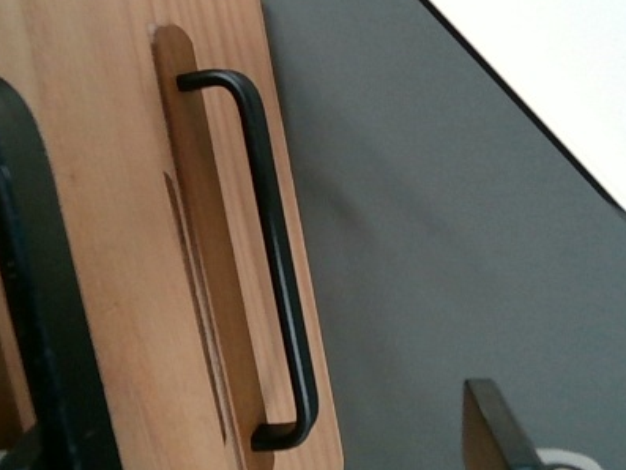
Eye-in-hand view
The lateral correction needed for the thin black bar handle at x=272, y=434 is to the left.
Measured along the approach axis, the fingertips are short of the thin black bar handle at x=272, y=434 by 10 cm.
